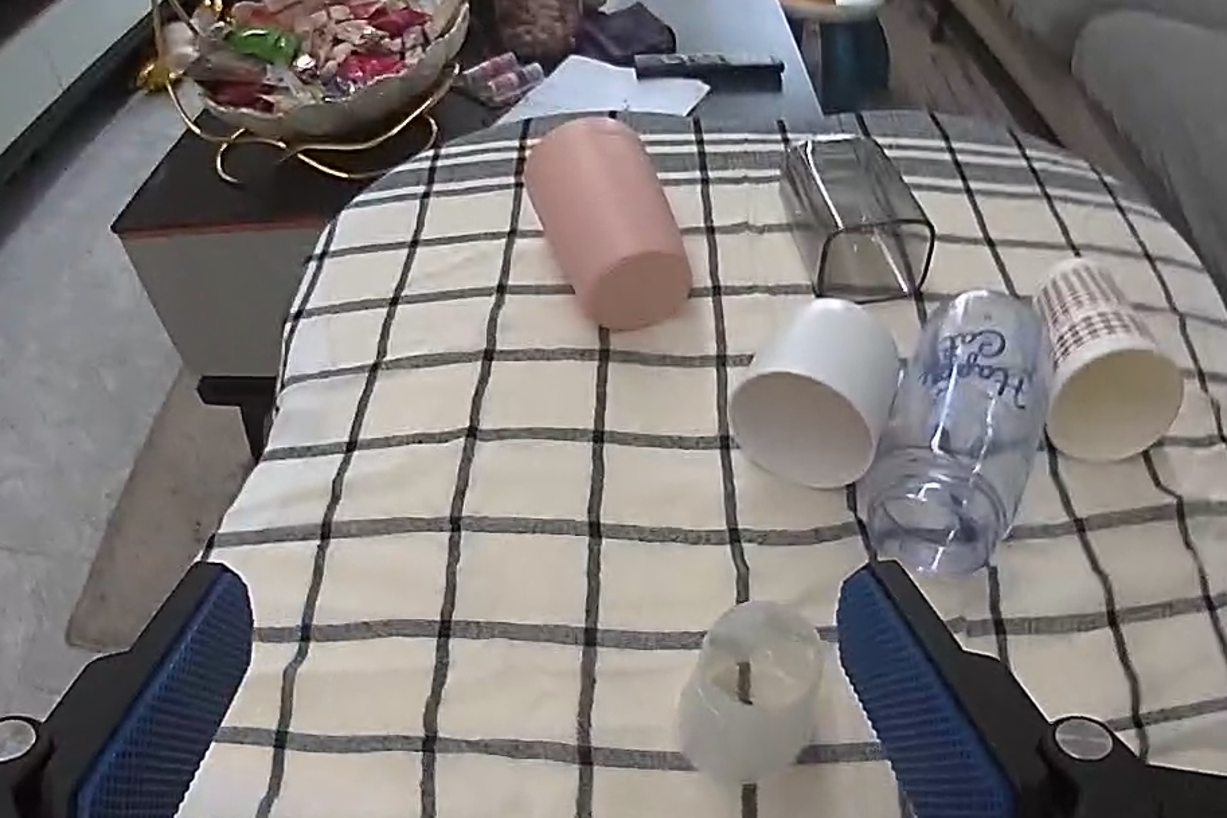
> Pulled directly away from the camera, would the frosted cup @ column 766, row 738 lead the way ahead of the pink cup @ column 609, row 222?
no
> Moving your eyes upward from the bottom of the picture, which do you hit first: the white cup @ column 811, row 403 or the pink cup @ column 609, row 222?
the white cup
> Going to the pink cup @ column 609, row 222 after the white cup @ column 811, row 403, would the gripper head right or left?
left
> If the white cup @ column 811, row 403 were knocked directly away from the pink cup @ column 609, row 222, would it slide toward the right or left edge of the picture?
right
